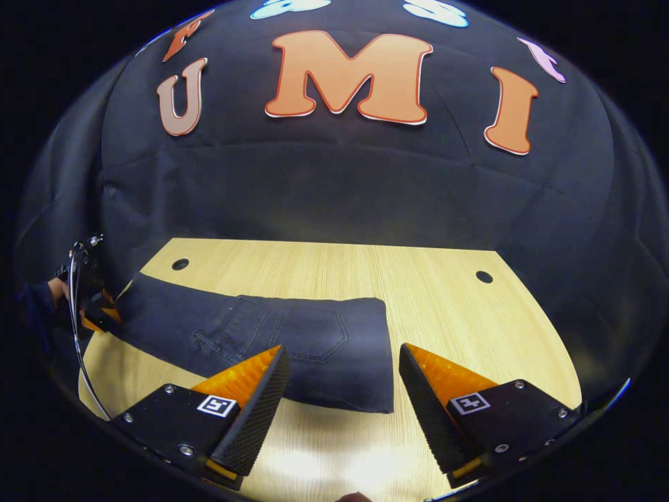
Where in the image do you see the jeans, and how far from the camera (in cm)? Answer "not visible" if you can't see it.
(281, 338), 33.8 centimeters
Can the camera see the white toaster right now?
no
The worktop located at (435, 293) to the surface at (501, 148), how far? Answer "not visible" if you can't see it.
47.9 centimeters
